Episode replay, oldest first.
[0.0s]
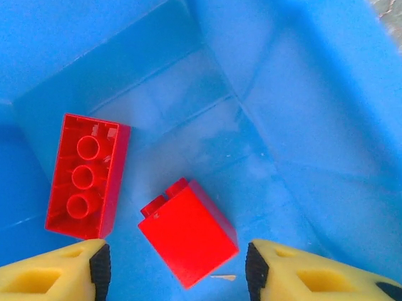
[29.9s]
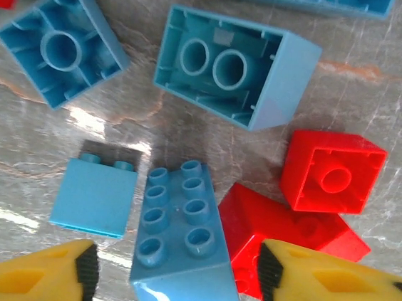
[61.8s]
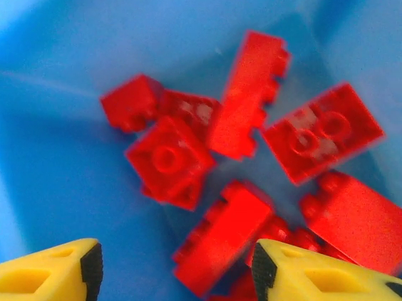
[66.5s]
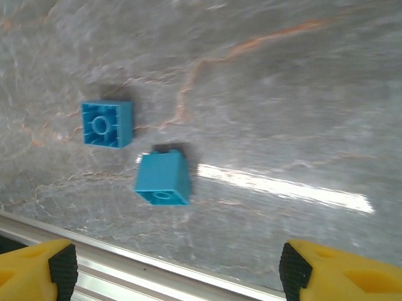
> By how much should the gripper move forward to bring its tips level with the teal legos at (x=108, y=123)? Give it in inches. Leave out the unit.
4.6
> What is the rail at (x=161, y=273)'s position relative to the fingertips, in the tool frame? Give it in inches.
left: 0.6, down: 5.6 and forward: 4.2
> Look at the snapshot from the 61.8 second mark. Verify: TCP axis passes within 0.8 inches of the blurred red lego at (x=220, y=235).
No.
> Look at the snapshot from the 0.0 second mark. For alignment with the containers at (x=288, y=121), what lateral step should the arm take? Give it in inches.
right: 1.4
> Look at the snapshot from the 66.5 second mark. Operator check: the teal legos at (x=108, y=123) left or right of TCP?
left
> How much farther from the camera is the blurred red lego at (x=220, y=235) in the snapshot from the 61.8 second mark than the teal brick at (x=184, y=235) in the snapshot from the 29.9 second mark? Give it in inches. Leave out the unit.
2.0
